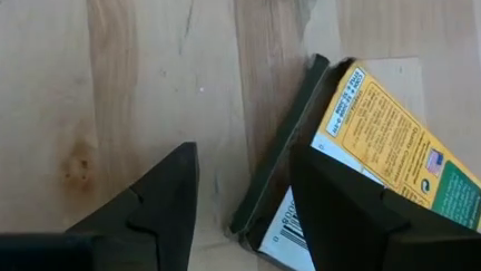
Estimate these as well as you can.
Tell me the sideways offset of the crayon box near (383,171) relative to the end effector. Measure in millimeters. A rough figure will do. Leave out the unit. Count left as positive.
-52

